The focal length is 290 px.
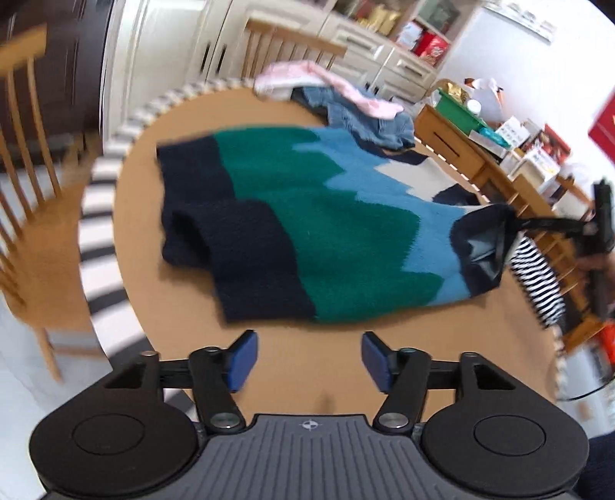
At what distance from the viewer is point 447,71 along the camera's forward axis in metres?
1.34

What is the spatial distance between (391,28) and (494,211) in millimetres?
1488

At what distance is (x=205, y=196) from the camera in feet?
0.76

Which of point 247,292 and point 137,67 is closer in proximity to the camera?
point 247,292

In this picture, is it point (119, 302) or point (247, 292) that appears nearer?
point (119, 302)

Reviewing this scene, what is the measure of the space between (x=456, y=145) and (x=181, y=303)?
124.2 cm

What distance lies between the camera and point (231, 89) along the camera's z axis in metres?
0.42

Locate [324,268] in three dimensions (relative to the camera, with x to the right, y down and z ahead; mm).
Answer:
(11, 2, 219)

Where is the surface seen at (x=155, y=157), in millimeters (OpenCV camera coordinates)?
(-155, -108, 240)

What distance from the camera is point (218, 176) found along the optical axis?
251 mm

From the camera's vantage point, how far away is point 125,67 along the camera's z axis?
2.574ft

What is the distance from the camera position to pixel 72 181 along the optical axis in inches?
39.95

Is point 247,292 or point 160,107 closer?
point 247,292

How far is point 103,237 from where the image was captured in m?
0.17

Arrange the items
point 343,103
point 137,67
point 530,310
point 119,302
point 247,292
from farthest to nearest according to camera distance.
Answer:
point 137,67 → point 343,103 → point 530,310 → point 247,292 → point 119,302

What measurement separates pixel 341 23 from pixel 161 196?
4.432 feet

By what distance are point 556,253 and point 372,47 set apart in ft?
4.18

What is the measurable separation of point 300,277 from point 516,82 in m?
1.66

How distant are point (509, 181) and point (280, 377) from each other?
1056 millimetres

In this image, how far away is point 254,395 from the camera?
16.1 centimetres

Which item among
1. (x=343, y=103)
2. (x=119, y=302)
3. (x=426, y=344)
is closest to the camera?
(x=119, y=302)

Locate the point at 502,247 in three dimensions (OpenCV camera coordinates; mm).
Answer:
(256, -26, 320)

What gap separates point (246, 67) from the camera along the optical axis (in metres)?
0.97
